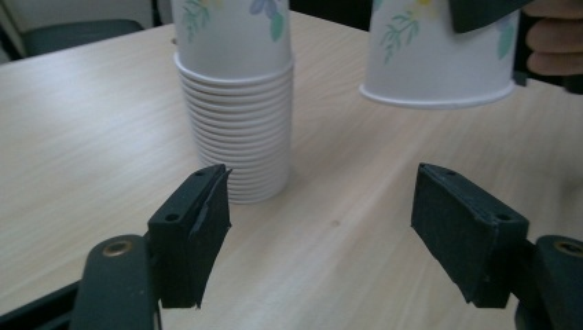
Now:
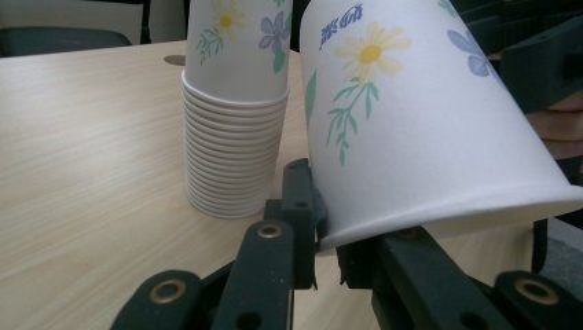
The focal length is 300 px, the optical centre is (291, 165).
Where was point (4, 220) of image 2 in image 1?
[31, 223]
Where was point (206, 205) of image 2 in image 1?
hidden
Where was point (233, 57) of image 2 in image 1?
[223, 28]
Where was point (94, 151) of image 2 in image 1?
[109, 146]
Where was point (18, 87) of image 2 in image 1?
[35, 88]
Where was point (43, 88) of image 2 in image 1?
[57, 86]
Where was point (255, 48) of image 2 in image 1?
[246, 15]
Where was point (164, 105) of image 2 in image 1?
[175, 89]
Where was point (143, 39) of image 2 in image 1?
[156, 22]
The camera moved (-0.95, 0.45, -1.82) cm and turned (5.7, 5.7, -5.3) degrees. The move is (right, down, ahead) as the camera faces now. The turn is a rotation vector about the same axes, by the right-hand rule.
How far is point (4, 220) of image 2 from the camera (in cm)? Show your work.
In image 1: (31, 223)
Lens distortion: small
Corrected for the turn = (31, 223) rotated by (-5.7, -5.7, 5.3) degrees = (-40, 233)
Parallax in x = -40 - 4 = -44 px
Pixels from centre = -40 - 291 = -331 px
Depth = (focal length × move right - pixels from centre × move ahead) / parallax = (300 × (-0.95) - (-331) × (-1.82)) / (-44) = (-285 - 602.42) / (-44) = -887.42 / (-44) = 20.2 cm
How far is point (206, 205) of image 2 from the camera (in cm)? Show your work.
In image 1: hidden, so can't triangulate
Depth ≈ 22.9 cm
